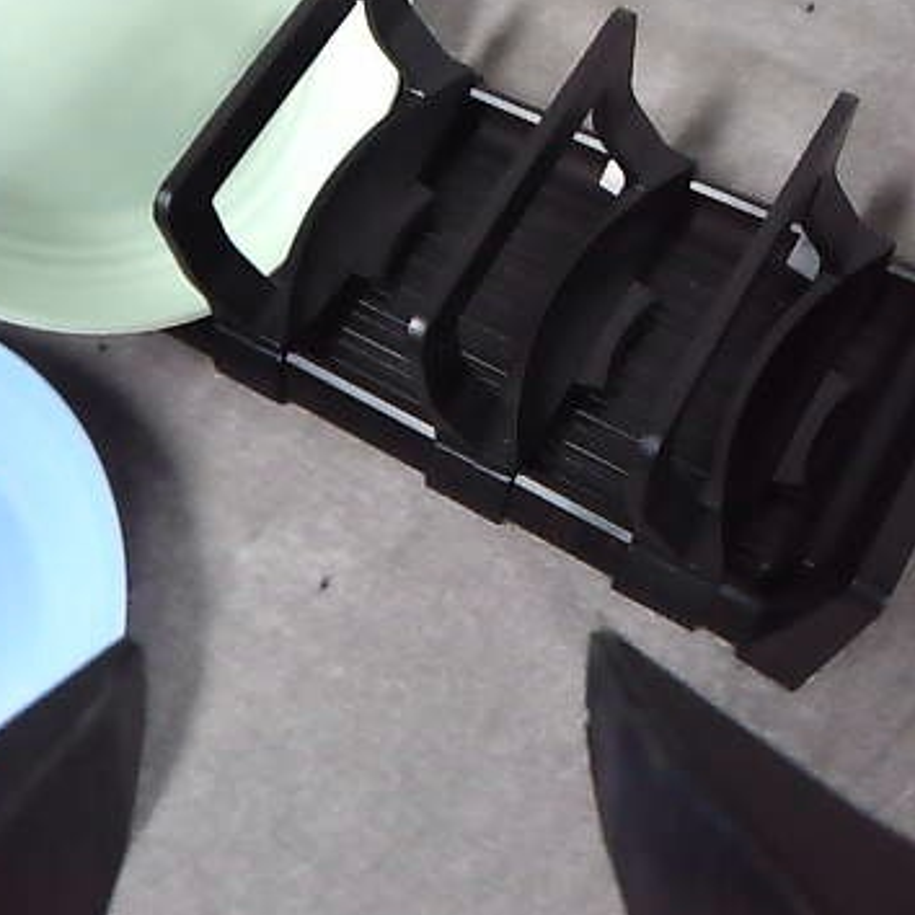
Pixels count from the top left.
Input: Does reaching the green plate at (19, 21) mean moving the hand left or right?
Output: left
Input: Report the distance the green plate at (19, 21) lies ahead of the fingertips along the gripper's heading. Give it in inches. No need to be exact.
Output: 8
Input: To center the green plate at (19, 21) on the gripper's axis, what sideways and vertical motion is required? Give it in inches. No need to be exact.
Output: 3 left and 2 up
